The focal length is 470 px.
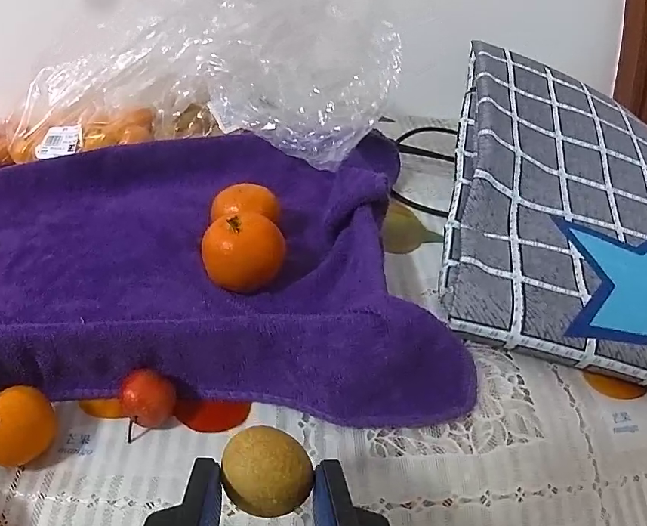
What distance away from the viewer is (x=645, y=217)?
280mm

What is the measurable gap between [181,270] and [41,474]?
0.133 metres

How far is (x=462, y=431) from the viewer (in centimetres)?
17.7

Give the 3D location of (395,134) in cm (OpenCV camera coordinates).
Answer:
(7.4, -13.0, 45.4)

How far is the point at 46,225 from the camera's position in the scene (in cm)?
30.2

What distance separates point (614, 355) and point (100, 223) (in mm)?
322

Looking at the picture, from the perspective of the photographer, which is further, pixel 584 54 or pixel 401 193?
pixel 584 54

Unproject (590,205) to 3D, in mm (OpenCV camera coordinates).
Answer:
(187, -49, 288)

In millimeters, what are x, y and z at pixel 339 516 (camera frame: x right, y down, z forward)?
(4, 50, 84)

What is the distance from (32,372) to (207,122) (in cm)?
26.9

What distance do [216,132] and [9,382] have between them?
0.269 meters

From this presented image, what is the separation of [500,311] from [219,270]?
135 mm

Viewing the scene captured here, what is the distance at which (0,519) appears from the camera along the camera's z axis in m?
0.131

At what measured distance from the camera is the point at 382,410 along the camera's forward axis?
0.174 meters

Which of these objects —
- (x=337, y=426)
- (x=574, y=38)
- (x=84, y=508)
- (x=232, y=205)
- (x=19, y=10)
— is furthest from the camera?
(x=574, y=38)

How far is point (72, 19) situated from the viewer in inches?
16.16

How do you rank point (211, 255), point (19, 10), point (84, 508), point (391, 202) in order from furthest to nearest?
point (19, 10) → point (391, 202) → point (211, 255) → point (84, 508)

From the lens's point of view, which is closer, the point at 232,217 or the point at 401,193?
the point at 232,217

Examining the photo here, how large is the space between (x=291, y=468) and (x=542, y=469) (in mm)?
117

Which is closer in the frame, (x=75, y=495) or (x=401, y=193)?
(x=75, y=495)

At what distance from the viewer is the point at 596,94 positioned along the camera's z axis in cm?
37.1

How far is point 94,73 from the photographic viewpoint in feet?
1.365

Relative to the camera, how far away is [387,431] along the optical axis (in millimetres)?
177
